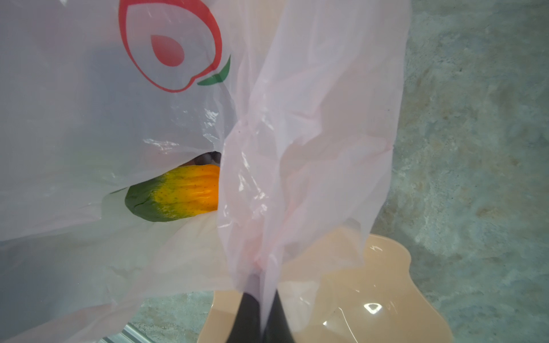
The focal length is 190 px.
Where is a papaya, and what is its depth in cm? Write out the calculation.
Position in the image: (176, 195)
Edges: (169, 171), (179, 218)
Span in pixels = √((179 - 169)² + (218 - 171)²) = 48 px
Real span ≈ 4.4 cm
Depth = focal length · real span / span in pixels = 190 · 4.4 / 48 = 17.4 cm
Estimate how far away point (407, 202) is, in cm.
24.0
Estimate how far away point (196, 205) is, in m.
0.178
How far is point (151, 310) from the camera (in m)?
0.292
